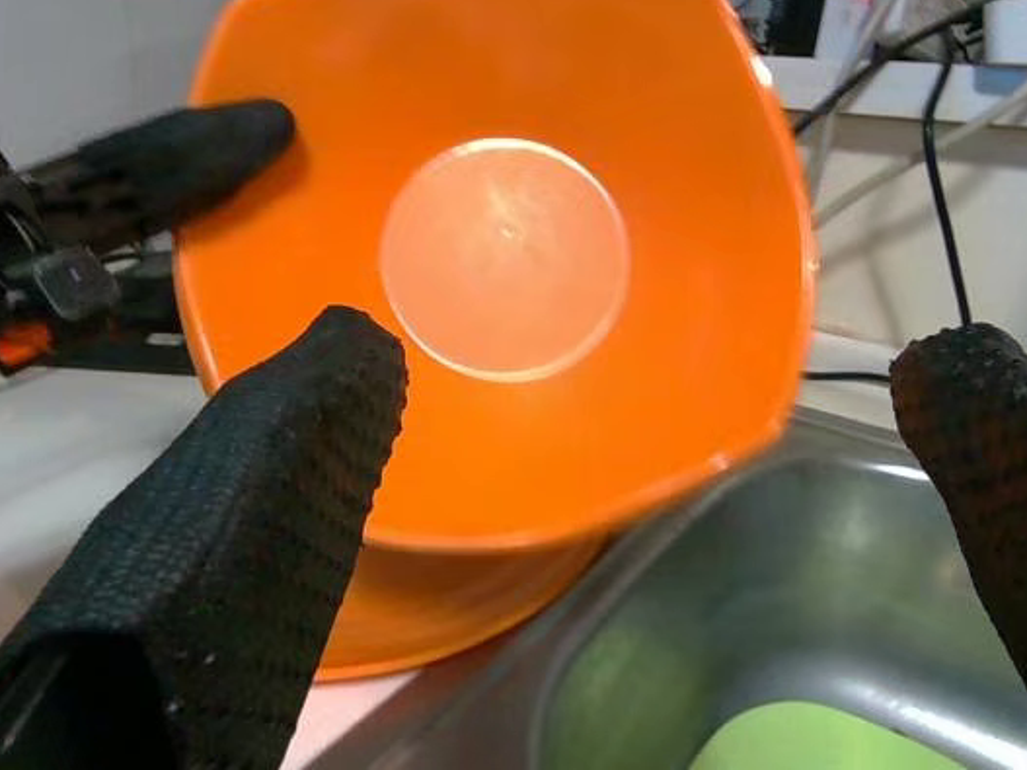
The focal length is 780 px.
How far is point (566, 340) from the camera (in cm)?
25.4
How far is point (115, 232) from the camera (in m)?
0.20
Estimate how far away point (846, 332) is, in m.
0.57
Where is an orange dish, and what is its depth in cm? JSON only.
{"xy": [540, 166], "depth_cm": 26.0}
